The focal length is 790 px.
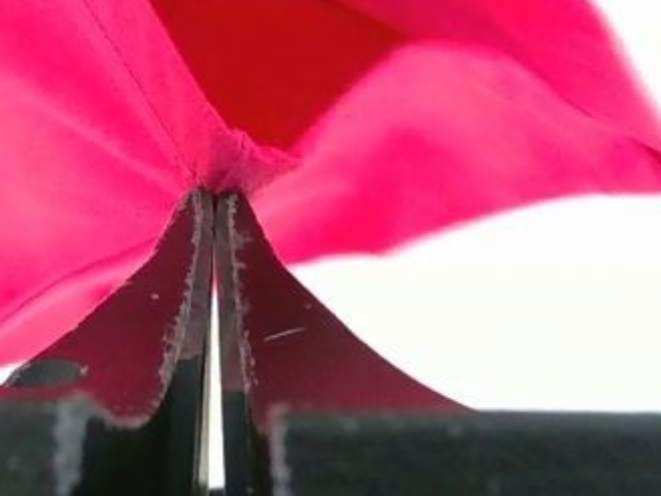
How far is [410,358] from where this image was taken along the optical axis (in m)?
0.303

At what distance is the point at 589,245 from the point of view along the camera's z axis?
0.272 m

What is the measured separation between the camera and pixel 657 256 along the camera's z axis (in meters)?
0.270

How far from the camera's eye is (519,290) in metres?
0.285

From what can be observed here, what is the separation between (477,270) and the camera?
0.282 m

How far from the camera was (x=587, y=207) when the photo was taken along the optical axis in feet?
0.867

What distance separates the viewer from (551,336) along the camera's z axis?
0.294 m

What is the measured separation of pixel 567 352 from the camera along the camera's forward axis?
0.296 meters
